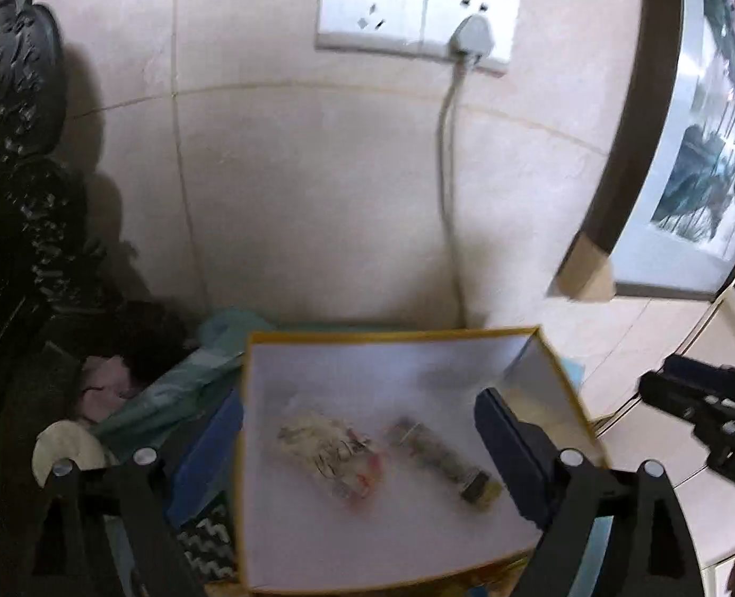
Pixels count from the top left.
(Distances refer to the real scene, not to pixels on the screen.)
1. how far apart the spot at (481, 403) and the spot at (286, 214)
~271 mm
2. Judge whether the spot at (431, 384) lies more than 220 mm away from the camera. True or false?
true
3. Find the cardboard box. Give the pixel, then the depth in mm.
(559, 388), 299 mm
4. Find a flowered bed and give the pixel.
not in the image
